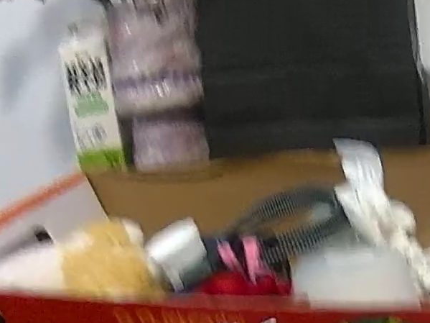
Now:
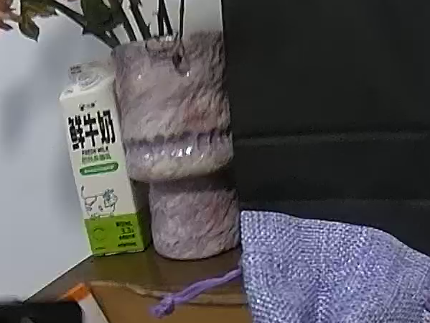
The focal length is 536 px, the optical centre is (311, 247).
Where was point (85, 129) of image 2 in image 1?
[79, 73]
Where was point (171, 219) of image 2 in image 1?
[151, 146]
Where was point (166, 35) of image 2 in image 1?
out of view
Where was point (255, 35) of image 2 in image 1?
out of view
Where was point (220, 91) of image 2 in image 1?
[193, 40]
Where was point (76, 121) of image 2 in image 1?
[72, 67]
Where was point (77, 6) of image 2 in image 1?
out of view
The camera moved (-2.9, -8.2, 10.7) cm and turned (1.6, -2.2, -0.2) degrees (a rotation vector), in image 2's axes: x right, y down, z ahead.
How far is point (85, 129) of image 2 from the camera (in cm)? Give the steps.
Match in image 1: (79, 73)
Lens distortion: too large to triangulate
Depth by eye ~ 56.8 cm
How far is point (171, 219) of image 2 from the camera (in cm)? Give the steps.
Match in image 1: (151, 146)
Lens distortion: too large to triangulate
Depth by eye ~ 56.5 cm
